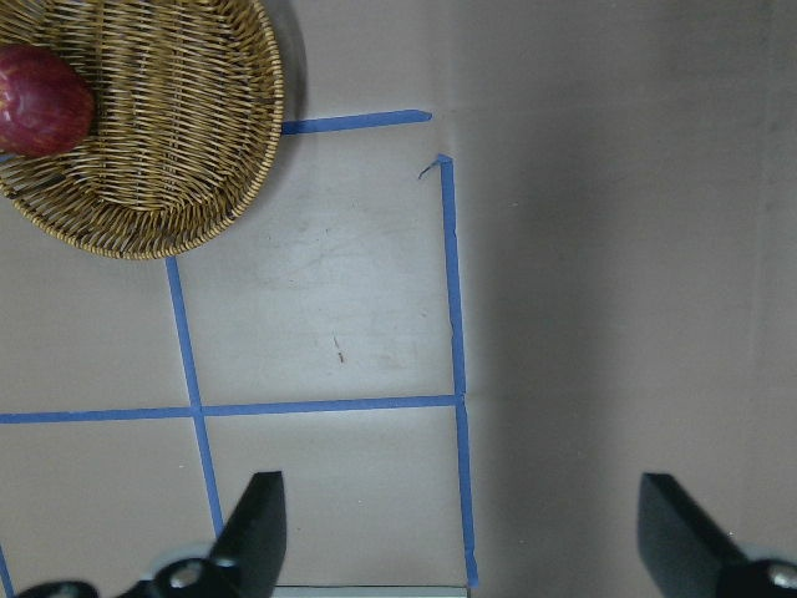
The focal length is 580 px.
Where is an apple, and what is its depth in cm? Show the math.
Position in the image: (45, 99)
Endpoints: (47, 49), (47, 155)
Apparent size = 155 - 49 = 106 px
Physical size ≈ 7.4 cm
Depth = focal length * physical size / apparent size = 580 * 7.4 / 106 = 40.5 cm
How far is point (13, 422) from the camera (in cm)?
54.6
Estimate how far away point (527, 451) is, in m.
0.511
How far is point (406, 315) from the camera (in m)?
0.489
